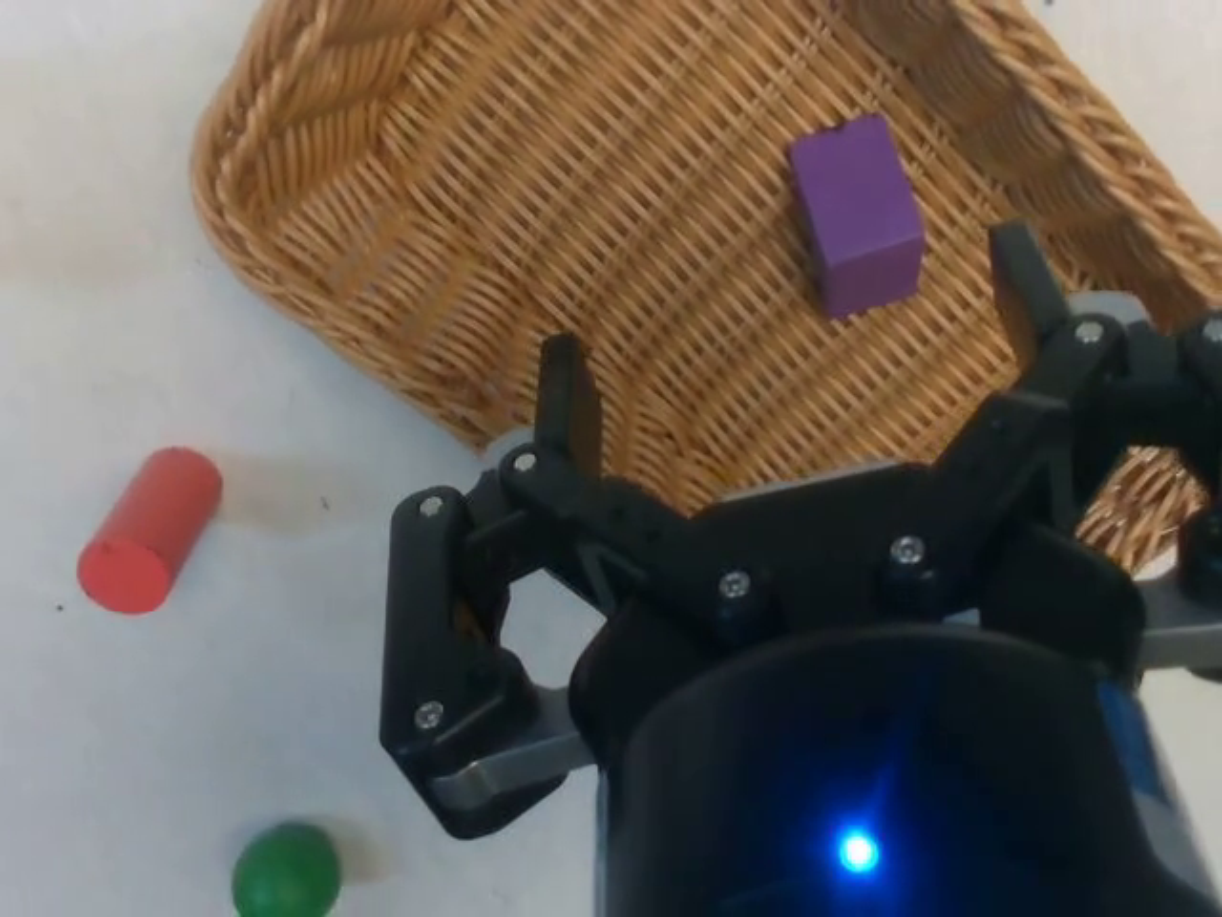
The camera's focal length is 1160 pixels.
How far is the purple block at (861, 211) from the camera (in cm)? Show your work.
Physical size: about 5.5 cm
Opposite edges: (841, 126), (883, 305)
Size in pixels = sqrt((883 - 841)^2 + (305 - 126)^2) = 184 px
Distance = focal length * physical size / size in pixels = 1160 * 5.5 / 184 = 34.7 cm
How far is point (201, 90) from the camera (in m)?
0.350
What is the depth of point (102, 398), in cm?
39.9
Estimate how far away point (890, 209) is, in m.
0.332
